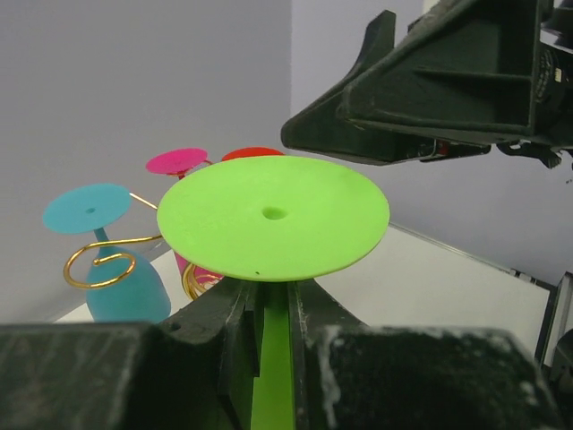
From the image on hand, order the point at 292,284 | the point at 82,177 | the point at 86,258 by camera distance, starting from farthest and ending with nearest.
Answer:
the point at 86,258
the point at 82,177
the point at 292,284

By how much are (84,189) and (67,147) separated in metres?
0.30

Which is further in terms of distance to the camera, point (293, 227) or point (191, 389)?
point (293, 227)

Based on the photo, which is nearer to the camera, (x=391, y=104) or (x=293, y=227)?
(x=293, y=227)

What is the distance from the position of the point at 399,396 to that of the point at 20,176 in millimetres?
666

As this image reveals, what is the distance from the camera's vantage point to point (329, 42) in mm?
824

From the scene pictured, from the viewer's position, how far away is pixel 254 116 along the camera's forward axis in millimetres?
888

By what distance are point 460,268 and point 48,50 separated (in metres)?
0.83

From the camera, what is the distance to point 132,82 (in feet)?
2.01

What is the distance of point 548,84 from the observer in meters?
0.19

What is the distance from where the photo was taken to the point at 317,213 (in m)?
0.11

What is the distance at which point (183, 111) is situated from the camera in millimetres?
720

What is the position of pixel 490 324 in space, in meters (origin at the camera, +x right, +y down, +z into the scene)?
(0.359, 0.191, 0.623)

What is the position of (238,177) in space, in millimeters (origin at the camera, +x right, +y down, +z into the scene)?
(-19, -15, 130)

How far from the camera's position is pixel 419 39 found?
5.50 inches

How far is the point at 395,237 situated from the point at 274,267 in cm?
77.6

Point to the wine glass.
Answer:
(273,216)

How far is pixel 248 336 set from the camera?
0.07 m
